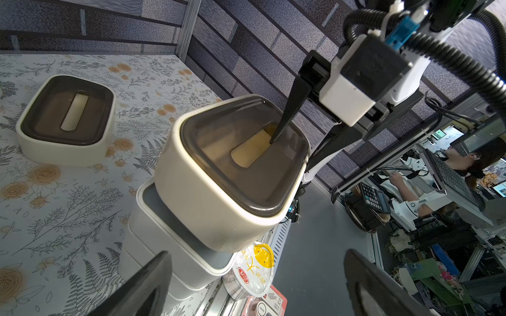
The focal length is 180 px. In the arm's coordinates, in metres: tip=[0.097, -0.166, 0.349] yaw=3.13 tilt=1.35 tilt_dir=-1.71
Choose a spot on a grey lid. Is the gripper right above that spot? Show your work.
Grey lid: at (217, 132)
Spot straight below the gripper: below the picture
Gap right in the picture ~ -0.034 m
Gap up in the picture ~ 0.101 m
Picture right, in the arm's axes = (cos(yaw), sin(yaw)) = (cos(3.13), sin(3.13)) = (-1.000, 0.012)
Picture up, in the arm's axes = (-sin(yaw), cos(yaw)) = (-0.012, -1.000)
Move = gap right * picture right + gap up * picture up = -0.034 * (-1.000, 0.012) + 0.101 * (-0.012, -1.000) = (0.033, -0.101) m
Target = tip + move = (0.097, -0.166) + (0.033, -0.101) = (0.130, -0.267) m
Length of the move = sqrt(0.033**2 + (-0.101)**2) = 0.106 m
Lined up (within 0.02 m)? 0.106 >= 0.02, so no
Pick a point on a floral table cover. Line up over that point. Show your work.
Floral table cover: at (66, 207)
Spot straight below the gripper: below the picture
Gap right in the picture ~ -0.210 m
Gap up in the picture ~ 0.148 m
Picture right, in the arm's axes = (cos(yaw), sin(yaw)) = (cos(3.13), sin(3.13)) = (-1.000, 0.012)
Picture up, in the arm's axes = (-sin(yaw), cos(yaw)) = (-0.012, -1.000)
Move = gap right * picture right + gap up * picture up = -0.210 * (-1.000, 0.012) + 0.148 * (-0.012, -1.000) = (0.208, -0.151) m
Target = tip + move = (0.097, -0.166) + (0.208, -0.151) = (0.305, -0.317) m
Length of the move = sqrt(0.208**2 + (-0.151)**2) = 0.257 m
Already lined up (within 0.02 m)? 0.257 >= 0.02, so no
